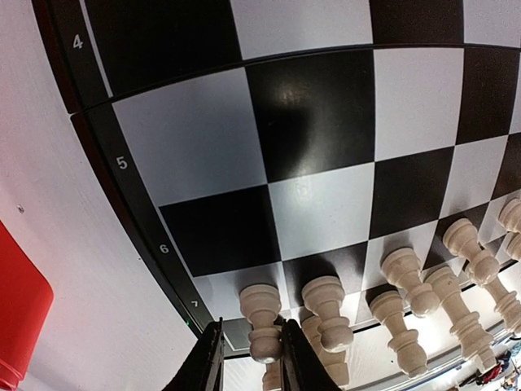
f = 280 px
Determine the displacement, expressed in the gripper frame, that brings the fingertips to the cream-white pawn at pixel [400, 265].
5.6 cm right / 2.3 cm up / 0.9 cm forward.
